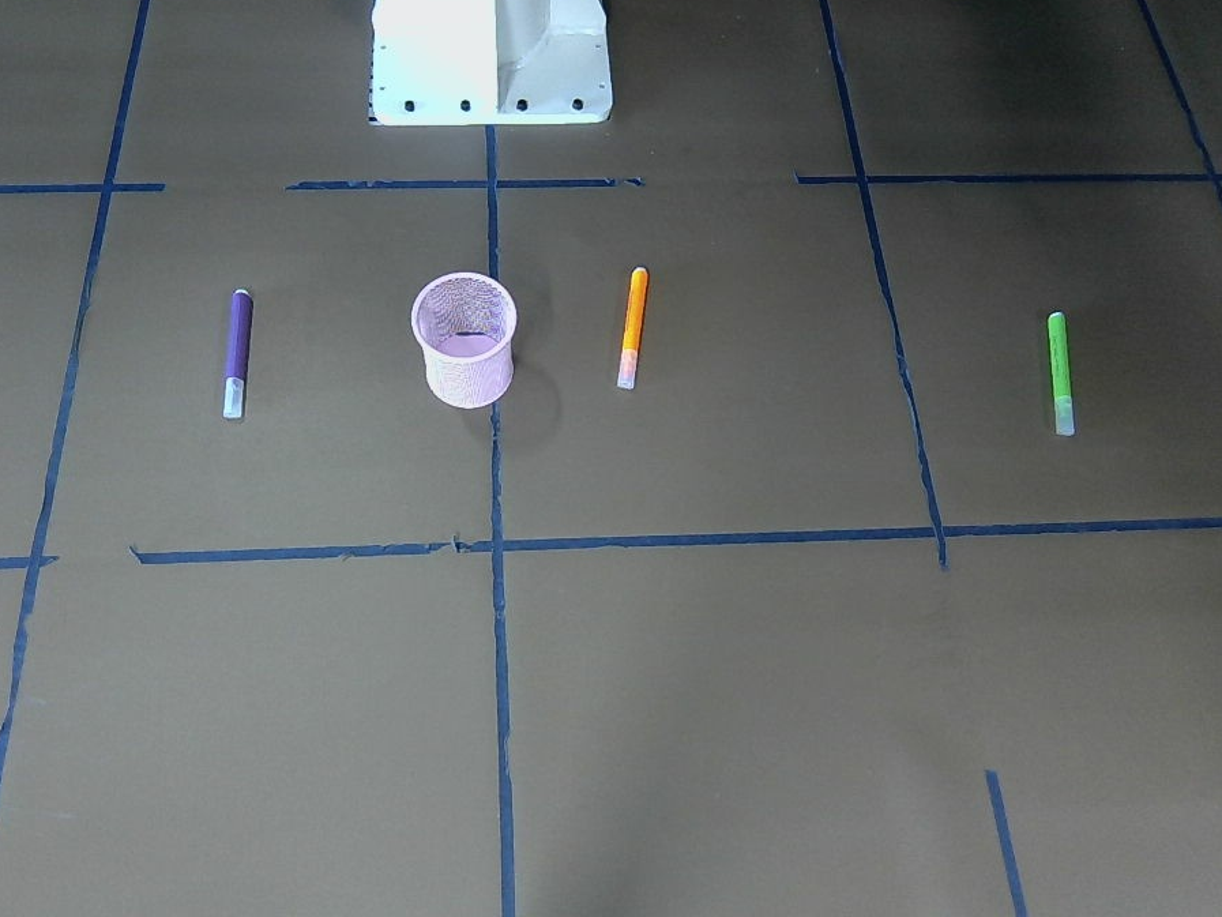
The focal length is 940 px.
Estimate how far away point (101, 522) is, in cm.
82.7
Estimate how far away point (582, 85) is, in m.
1.044
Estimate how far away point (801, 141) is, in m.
1.043
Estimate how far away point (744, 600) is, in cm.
82.1
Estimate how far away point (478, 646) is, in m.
0.800
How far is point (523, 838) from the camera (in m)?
0.740
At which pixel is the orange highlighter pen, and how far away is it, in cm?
(638, 285), 94.8 cm
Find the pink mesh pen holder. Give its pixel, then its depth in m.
(463, 322), 0.911 m
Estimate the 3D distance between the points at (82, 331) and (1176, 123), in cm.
120.7
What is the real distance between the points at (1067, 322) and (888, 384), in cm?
20.4
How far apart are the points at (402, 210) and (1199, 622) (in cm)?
84.9
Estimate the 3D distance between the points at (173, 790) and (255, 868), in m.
0.091
